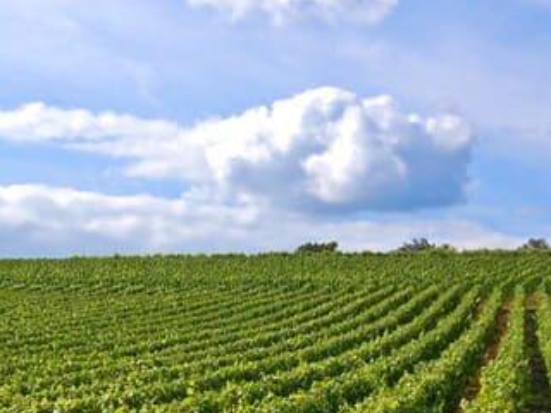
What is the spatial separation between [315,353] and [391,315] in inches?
606

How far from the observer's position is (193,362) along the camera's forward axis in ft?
95.8

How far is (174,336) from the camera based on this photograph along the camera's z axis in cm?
3838

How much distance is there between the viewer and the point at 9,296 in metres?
66.0

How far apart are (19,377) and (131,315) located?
25.1 meters

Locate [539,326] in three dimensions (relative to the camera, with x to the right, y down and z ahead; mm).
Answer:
(12064, 5515, 43560)

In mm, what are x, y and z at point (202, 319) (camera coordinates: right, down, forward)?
(-3790, 5856, 48455)

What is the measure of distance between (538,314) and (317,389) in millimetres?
35752

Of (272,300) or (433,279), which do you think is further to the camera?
(433,279)

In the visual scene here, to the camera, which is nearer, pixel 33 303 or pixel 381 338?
pixel 381 338

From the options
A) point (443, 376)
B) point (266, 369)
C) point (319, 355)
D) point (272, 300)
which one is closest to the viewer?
point (443, 376)

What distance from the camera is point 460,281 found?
231 feet

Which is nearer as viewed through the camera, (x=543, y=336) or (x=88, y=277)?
(x=543, y=336)

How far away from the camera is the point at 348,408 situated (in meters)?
16.3

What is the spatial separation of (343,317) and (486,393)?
1152 inches

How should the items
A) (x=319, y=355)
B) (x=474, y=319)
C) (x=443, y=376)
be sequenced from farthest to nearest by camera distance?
(x=474, y=319)
(x=319, y=355)
(x=443, y=376)

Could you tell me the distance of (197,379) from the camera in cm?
2359

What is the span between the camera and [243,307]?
178 ft

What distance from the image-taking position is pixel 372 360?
1167 inches

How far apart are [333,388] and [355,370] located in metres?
5.43

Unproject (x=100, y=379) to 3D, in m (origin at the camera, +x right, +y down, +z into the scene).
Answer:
(-4.69, 4.65, 24.93)

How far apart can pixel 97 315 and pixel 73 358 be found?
762 inches

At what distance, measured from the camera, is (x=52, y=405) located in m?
17.4
